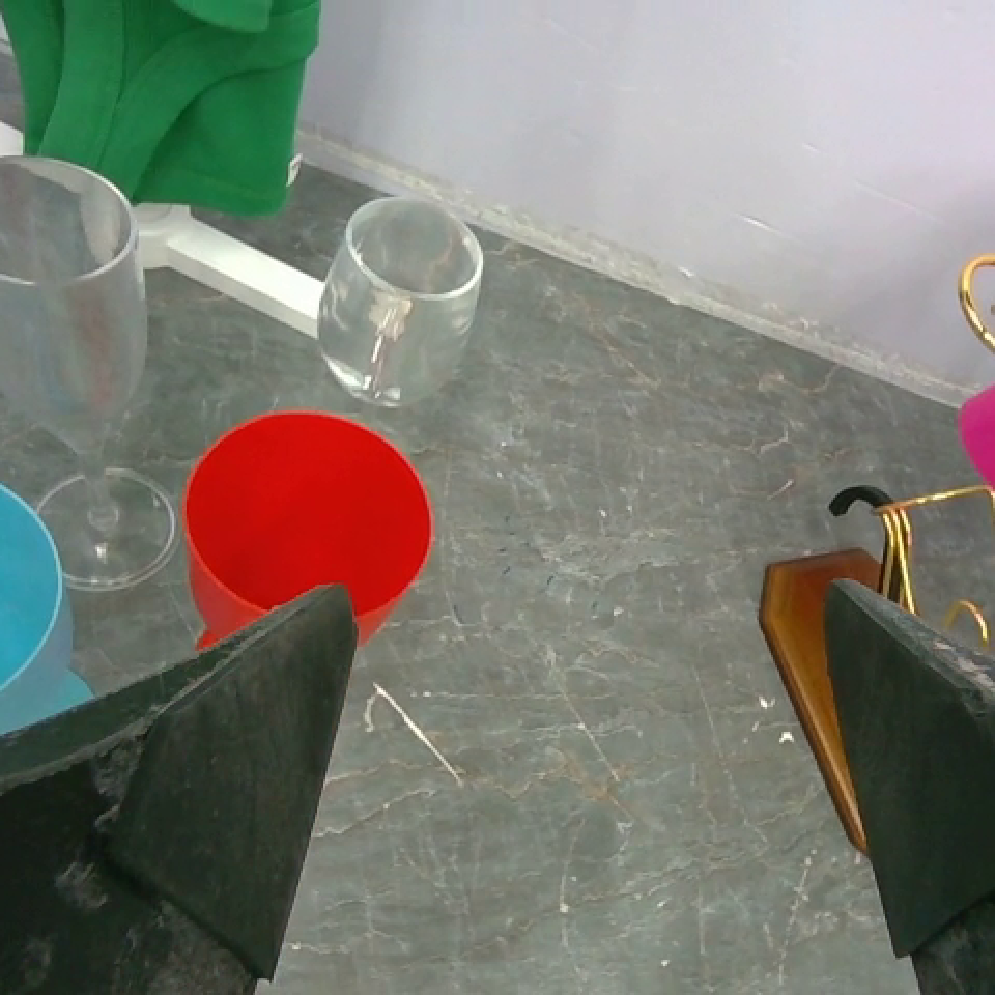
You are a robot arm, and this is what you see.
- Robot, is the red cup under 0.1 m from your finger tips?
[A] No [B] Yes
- [A] No
